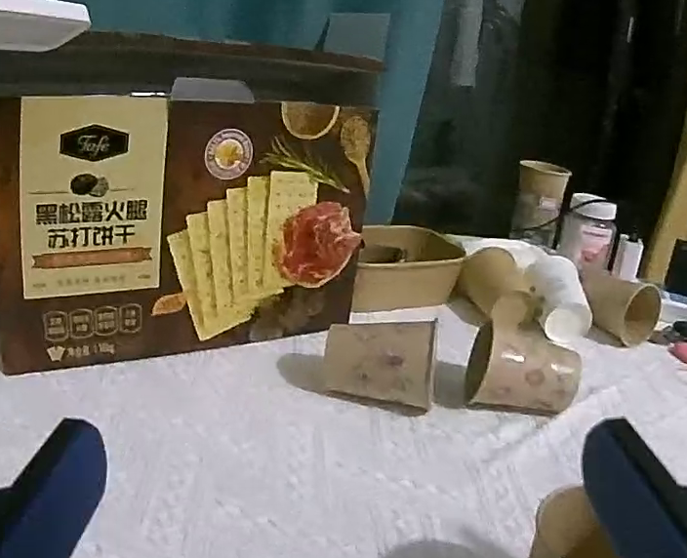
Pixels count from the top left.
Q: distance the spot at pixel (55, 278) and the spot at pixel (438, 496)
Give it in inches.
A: 12.4 inches
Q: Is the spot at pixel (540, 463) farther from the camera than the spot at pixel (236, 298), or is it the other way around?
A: It would be the spot at pixel (236, 298).
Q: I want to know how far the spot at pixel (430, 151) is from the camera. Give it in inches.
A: 60.6 inches, roughly.
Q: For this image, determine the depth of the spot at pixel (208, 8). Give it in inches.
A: The camera is 21.2 inches from the spot at pixel (208, 8).
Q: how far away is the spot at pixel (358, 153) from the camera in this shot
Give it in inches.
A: Looks like 20.8 inches.
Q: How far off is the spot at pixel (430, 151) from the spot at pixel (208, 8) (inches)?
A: About 42.0 inches, straight-line.
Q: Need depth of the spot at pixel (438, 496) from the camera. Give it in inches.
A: I'd say 14.8 inches.
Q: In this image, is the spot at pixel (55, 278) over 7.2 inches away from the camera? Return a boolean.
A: true
